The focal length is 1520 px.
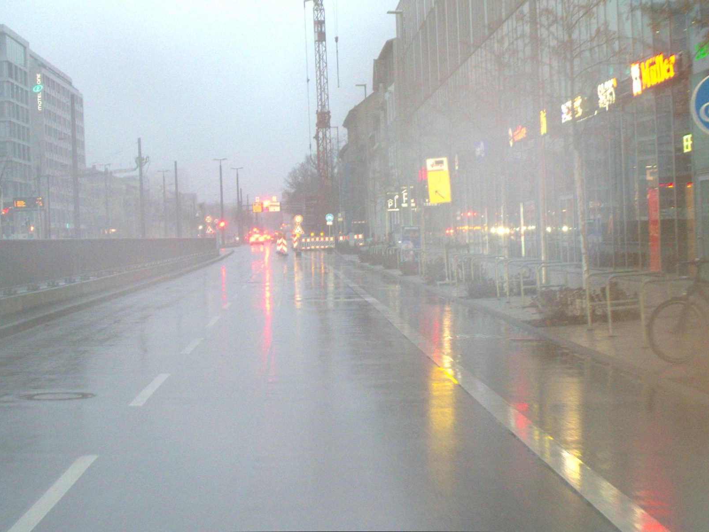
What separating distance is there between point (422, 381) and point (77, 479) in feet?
108

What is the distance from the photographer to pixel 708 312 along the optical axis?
1669 cm

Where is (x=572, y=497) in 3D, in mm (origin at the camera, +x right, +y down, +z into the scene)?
(1319, 1388, 9174)

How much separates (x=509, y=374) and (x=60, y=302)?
52.1ft

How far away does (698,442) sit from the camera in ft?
54.6

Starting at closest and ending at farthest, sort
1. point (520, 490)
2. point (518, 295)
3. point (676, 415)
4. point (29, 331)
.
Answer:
point (676, 415) → point (29, 331) → point (518, 295) → point (520, 490)

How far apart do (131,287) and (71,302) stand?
1091 cm

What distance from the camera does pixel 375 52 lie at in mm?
42221

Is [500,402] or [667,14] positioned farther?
[500,402]

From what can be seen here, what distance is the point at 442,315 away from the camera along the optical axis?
42.6 meters

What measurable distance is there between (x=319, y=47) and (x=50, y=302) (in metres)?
15.4

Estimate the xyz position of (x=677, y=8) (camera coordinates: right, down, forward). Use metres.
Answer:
(2.94, -2.33, 13.82)

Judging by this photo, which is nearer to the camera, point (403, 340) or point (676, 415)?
point (676, 415)

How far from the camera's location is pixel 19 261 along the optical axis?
27.2 meters

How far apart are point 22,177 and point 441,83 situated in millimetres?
27628

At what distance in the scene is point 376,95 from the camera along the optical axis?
42.4 meters

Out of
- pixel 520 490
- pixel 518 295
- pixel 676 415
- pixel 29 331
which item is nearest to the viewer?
pixel 676 415

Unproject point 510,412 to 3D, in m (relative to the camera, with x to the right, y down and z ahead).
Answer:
(4.32, 4.04, 42.16)

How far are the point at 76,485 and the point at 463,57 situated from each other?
1329 inches

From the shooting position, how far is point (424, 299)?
140 ft

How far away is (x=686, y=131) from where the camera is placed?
1395 centimetres

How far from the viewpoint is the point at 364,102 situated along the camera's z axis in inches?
1668

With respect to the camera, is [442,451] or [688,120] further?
[442,451]
